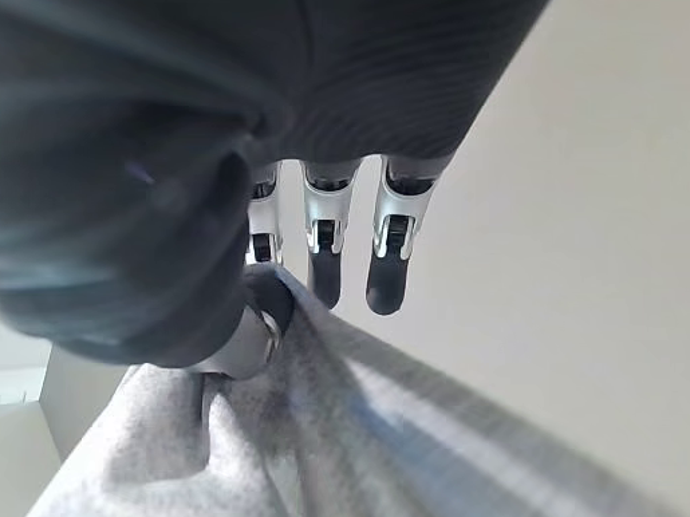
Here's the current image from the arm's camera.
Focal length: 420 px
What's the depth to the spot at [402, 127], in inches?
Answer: 3.8 inches.
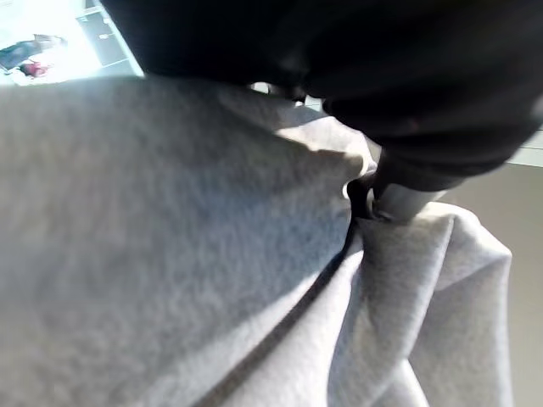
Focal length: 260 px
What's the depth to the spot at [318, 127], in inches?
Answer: 3.3 inches.
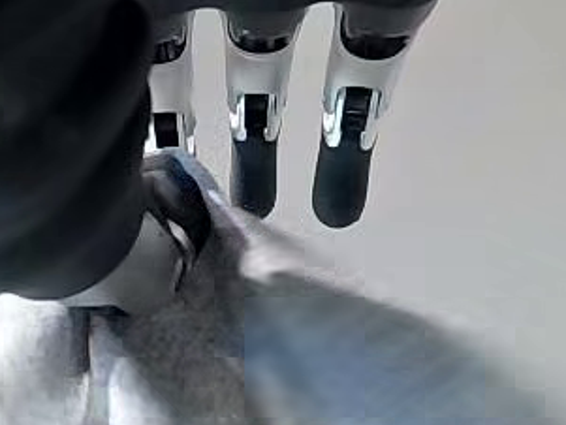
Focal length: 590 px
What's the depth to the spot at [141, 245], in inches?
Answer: 3.8 inches.
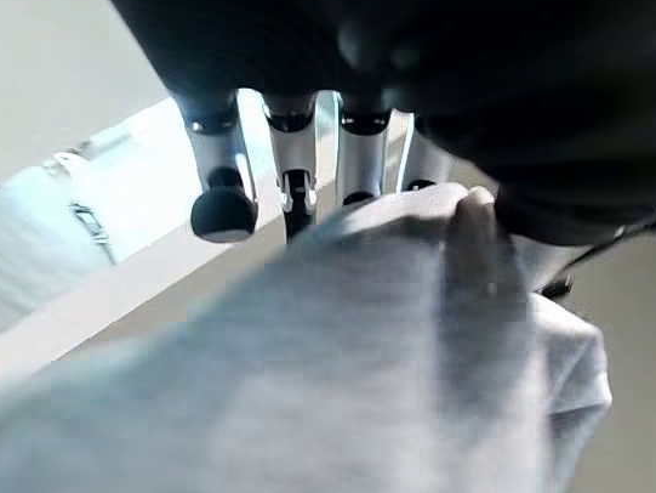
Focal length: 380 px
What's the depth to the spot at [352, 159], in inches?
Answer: 5.6 inches.
